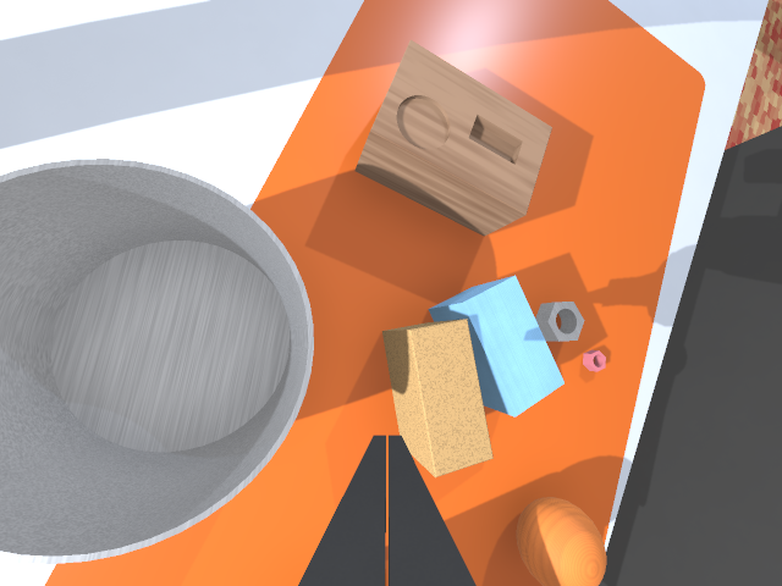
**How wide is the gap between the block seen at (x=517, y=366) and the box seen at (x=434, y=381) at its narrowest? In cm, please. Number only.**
0.5

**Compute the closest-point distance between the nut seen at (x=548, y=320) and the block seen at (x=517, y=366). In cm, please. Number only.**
3.8

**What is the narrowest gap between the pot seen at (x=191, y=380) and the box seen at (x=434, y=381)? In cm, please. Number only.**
5.6

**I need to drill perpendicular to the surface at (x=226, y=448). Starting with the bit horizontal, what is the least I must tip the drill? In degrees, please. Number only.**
8

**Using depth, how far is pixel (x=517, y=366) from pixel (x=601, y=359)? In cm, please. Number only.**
13.0

